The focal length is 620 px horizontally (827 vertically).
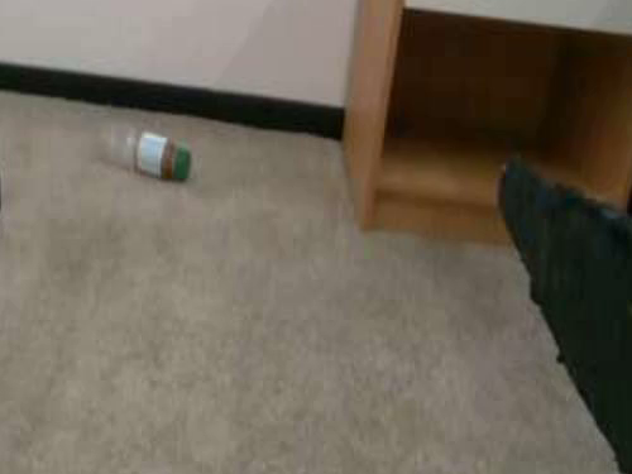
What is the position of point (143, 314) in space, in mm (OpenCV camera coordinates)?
(-219, 73, 760)

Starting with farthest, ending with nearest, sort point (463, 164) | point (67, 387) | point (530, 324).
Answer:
point (463, 164)
point (530, 324)
point (67, 387)

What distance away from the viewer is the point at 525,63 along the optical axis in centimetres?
124.0

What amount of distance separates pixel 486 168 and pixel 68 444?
75.4 centimetres

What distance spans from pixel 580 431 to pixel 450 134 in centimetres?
51.2

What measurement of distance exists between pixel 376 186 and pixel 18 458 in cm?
62.1

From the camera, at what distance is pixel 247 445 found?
0.640 metres

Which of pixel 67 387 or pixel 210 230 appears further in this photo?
pixel 210 230

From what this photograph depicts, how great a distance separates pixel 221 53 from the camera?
4.009ft

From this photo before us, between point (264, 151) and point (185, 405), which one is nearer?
point (185, 405)

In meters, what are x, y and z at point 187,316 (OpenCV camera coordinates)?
(-0.164, 0.076, 0.773)

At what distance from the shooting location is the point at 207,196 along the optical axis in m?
1.020

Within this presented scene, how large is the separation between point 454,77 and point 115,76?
2.220 ft

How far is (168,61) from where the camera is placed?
121.8cm

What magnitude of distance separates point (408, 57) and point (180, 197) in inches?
19.93

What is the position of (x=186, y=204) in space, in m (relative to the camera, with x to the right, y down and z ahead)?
(-0.212, -0.040, 0.985)

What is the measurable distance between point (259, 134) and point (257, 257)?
0.376m

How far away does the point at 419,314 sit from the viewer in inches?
34.42

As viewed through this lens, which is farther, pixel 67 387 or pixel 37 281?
pixel 37 281

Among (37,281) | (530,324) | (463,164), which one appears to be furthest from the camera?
(463,164)

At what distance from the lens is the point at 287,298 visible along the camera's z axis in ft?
2.764

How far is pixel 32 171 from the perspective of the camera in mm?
979

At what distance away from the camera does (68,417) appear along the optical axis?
0.612 metres
